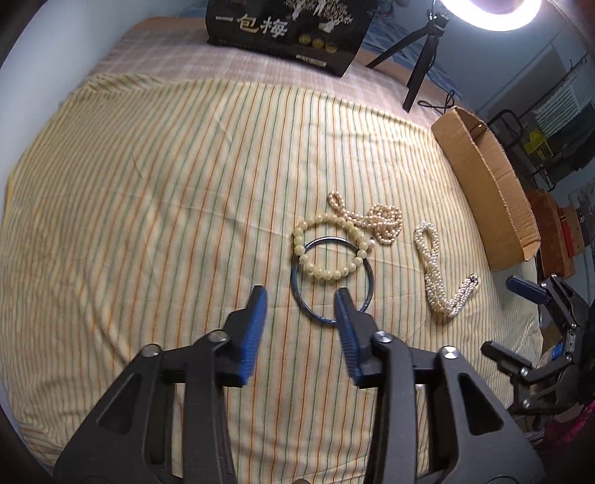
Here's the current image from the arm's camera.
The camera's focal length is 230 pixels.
Compared with the spot at (237, 322), is the tripod @ (420, 60) farther from the camera?
A) No B) Yes
B
Estimate the true distance between the tripod @ (420, 60) and the spot at (237, 322).
A) 19.9 centimetres B) 43.3 centimetres
B
What's the camera's distance to the spot at (185, 76)?
A) 20.7 centimetres B) 13.6 centimetres
A
Find the depth of the spot at (147, 98).
A) 9.6 centimetres B) 17.8 centimetres
B
The spot at (176, 77) from the spot at (147, 98), distance?
A) 5.1 centimetres B) 1.6 centimetres C) 2.8 centimetres D) 9.4 centimetres
A
Quick one: depth of the spot at (176, 77)?
A) 29.5 centimetres B) 20.2 centimetres
B
Estimate how far from the lens the spot at (395, 273) is.
A) 8.9 centimetres B) 19.5 centimetres
B
